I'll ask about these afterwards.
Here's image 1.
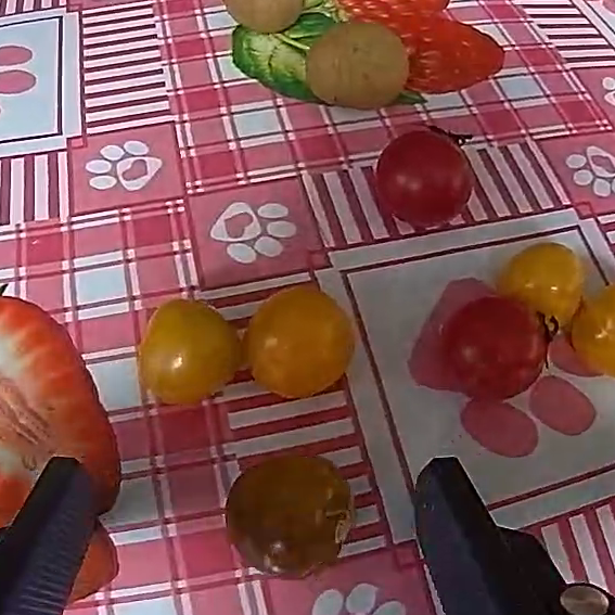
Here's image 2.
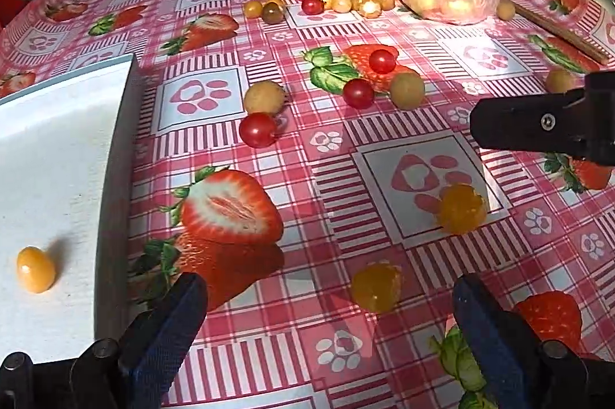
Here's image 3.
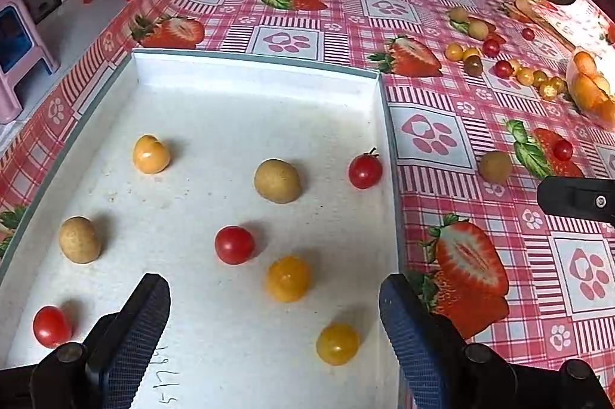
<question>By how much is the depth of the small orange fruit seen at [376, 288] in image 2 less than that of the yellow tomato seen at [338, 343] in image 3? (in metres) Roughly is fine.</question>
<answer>0.02m</answer>
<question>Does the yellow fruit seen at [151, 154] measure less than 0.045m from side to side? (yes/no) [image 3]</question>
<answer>Yes</answer>
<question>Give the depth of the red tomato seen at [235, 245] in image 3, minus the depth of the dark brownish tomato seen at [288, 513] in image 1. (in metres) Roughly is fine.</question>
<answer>0.08m</answer>
